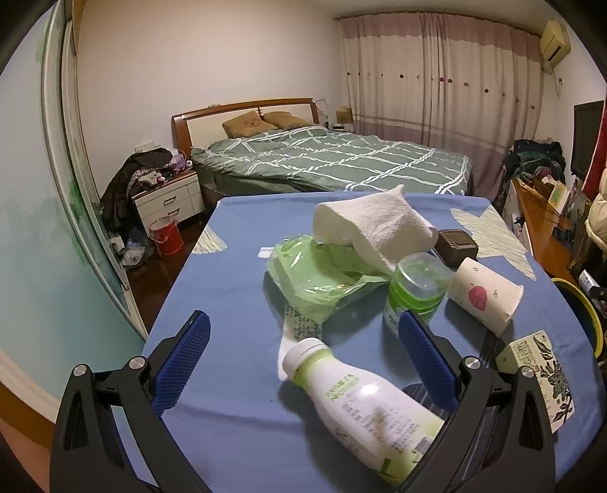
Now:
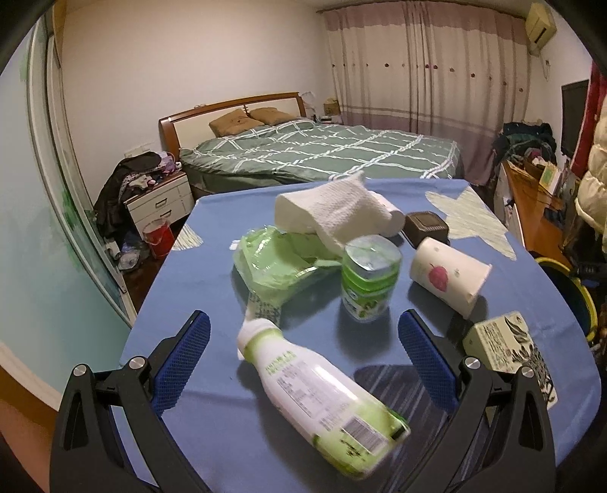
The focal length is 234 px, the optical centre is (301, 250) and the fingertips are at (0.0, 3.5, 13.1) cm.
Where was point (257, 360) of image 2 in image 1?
[312, 384]
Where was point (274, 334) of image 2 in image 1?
[328, 355]
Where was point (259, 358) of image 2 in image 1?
[315, 382]
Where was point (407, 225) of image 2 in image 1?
[439, 242]
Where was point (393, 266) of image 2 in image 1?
[444, 285]
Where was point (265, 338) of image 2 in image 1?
[320, 360]
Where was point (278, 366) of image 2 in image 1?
[341, 391]
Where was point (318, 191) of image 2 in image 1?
[361, 203]
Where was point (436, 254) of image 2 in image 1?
[475, 274]
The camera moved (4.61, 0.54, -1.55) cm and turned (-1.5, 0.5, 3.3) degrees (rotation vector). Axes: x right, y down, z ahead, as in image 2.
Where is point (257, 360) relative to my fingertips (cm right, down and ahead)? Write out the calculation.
Match in image 1: (312, 384)
Lens distortion: too large to triangulate
Estimated depth ≈ 16.1 cm
Right of the camera ≈ -3.3 cm
Down from the camera ≈ 8.4 cm
From the fingertips = (right, down, depth) - fingertips = (-3.3, 8.4, 16.1) - (0.0, 3.5, 13.1) = (-3.3, 4.9, 3.0) cm
If I closed now, would that point be between the fingertips? no
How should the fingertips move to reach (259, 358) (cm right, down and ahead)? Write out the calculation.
Match in image 1: (315, 382)
Lens distortion: too large to triangulate
Estimated depth ≈ 16.0 cm
Right of the camera ≈ -3.1 cm
Down from the camera ≈ 8.1 cm
From the fingertips = (right, down, depth) - fingertips = (-3.1, 8.1, 16.0) - (0.0, 3.5, 13.1) = (-3.1, 4.6, 2.9) cm
If I closed now, would that point be between the fingertips? no
